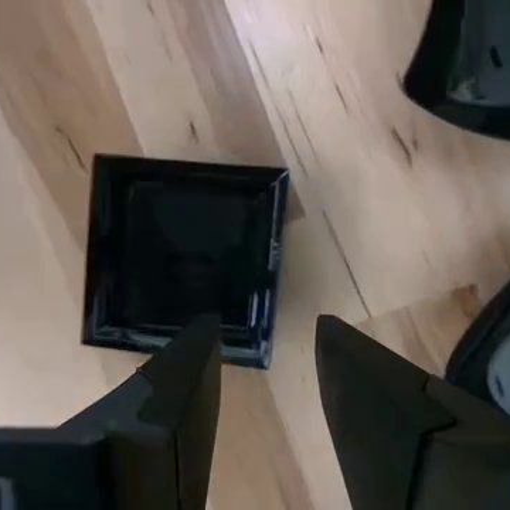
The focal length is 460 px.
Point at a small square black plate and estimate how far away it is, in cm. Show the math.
Location: (184, 255)
Edges: (88, 252), (279, 268)
Apparent span = √((279 − 88)² + (268 − 252)²) = 192 px
True span ≈ 6.1 cm
Depth = focal length × true span ÷ apparent span = 460 × 6.1 ÷ 192 = 14.6 cm
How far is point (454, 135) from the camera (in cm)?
14.8
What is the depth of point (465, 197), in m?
0.149
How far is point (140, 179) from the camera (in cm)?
15.0
